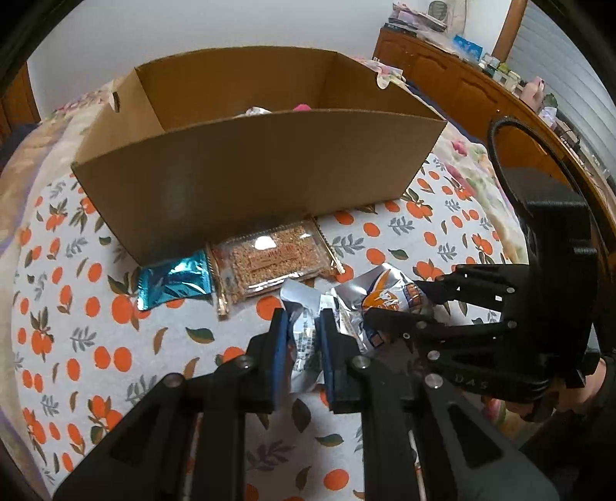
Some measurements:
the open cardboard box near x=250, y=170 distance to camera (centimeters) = 14.6
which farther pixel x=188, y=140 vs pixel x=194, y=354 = pixel x=194, y=354
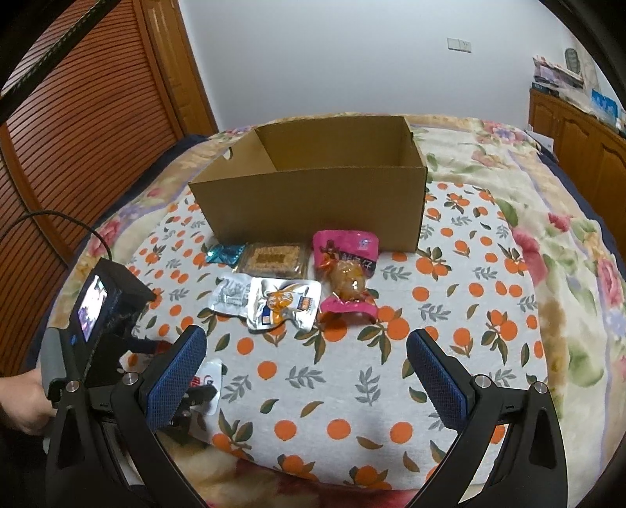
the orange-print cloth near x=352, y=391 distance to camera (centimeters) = 19.9
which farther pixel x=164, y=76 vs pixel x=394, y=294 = pixel x=164, y=76
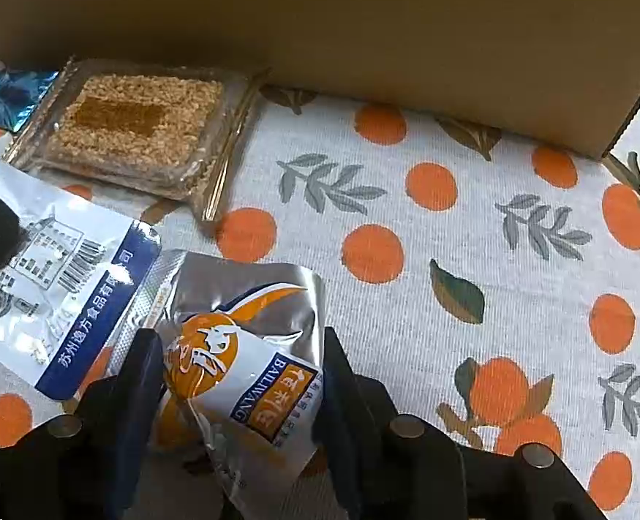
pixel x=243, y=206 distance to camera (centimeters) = 15.3
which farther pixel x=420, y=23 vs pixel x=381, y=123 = pixel x=381, y=123
